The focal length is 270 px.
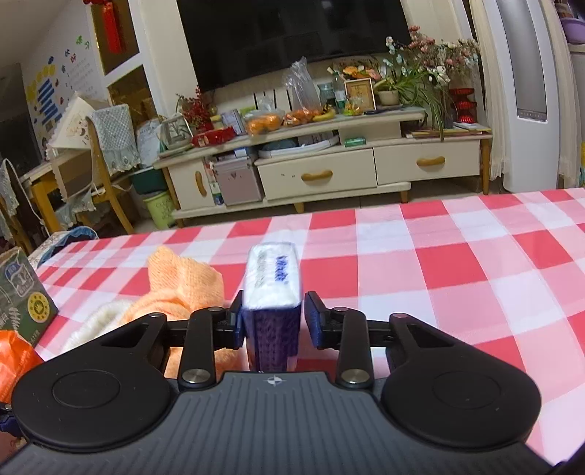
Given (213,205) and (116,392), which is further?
(213,205)

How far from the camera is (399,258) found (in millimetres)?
210

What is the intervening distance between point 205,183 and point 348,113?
0.772m

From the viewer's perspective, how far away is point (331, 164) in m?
1.125

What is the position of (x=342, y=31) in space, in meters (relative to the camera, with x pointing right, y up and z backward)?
(0.310, 0.950, -1.019)

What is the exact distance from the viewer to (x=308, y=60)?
3.762 ft

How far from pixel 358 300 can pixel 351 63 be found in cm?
133.1

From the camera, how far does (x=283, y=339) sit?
0.098 metres

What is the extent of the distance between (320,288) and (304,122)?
1037mm

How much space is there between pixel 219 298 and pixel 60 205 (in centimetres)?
185.3

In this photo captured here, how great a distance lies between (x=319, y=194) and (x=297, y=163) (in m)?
0.172

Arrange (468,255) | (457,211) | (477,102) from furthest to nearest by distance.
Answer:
1. (477,102)
2. (457,211)
3. (468,255)

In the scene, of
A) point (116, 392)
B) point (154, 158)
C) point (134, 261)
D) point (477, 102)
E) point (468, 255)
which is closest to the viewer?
point (116, 392)

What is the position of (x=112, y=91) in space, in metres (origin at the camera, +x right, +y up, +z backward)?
(-1.185, 0.996, -1.501)

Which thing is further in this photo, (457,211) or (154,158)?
(154,158)

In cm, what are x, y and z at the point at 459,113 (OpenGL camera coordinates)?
(89.3, 57.2, -102.4)

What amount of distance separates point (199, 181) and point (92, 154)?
2.232ft

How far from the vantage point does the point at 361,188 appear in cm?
114.2

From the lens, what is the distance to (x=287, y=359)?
10.4cm

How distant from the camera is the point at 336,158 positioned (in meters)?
1.108

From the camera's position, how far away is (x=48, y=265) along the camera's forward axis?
1.377 ft

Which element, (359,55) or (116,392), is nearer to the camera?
(116,392)

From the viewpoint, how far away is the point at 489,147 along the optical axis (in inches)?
35.16
